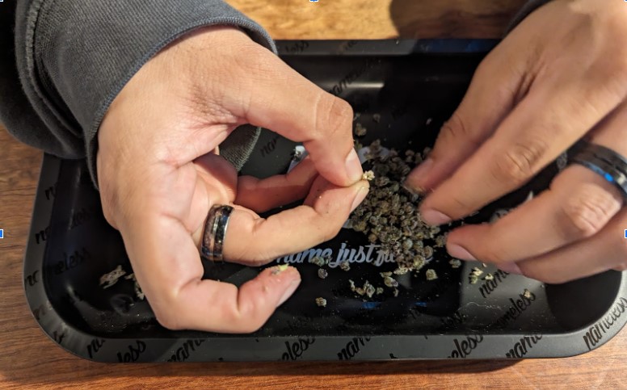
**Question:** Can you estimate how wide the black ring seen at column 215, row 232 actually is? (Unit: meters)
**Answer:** 0.008

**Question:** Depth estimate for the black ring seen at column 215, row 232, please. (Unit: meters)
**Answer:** 0.224

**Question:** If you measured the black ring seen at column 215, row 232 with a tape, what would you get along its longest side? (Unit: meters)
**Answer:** 0.021

